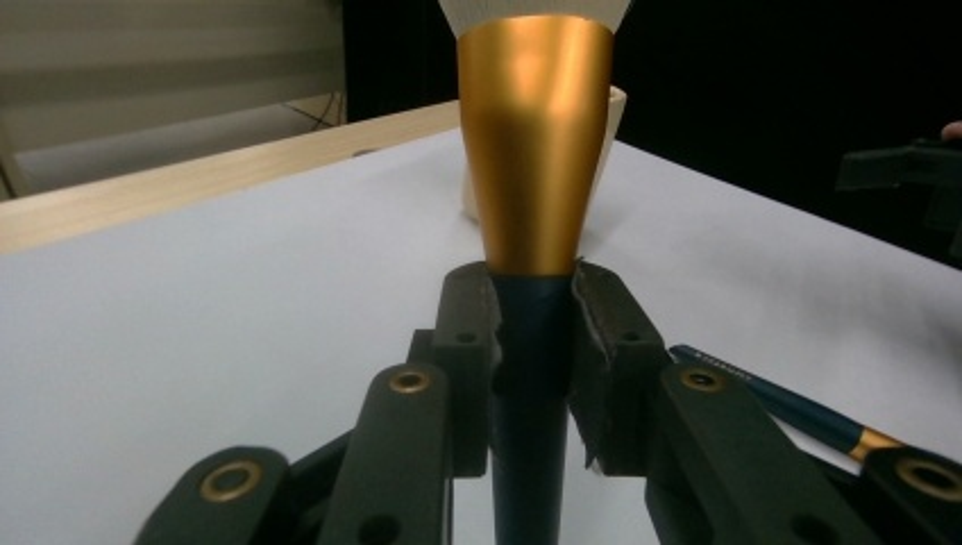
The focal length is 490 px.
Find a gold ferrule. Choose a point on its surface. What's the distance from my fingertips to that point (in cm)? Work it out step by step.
Where the fingertips would meet: at (523, 305), depth: about 11.4 cm
Gold ferrule: at (532, 60), depth: about 7.6 cm
Forward = object depth - fingertip depth = 7.6 - 11.4 = -3.8 cm
Right of the fingertips: about -0.2 cm
Down from the fingertips: about -4.0 cm
Distance = sqrt(forward^2 + right^2 + down^2) = sqrt((-3.8)^2 + (-0.2)^2 + (-4.0)^2) = 5.5 cm
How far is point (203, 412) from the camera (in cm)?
20.7
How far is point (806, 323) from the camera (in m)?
0.343
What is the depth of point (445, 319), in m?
0.072
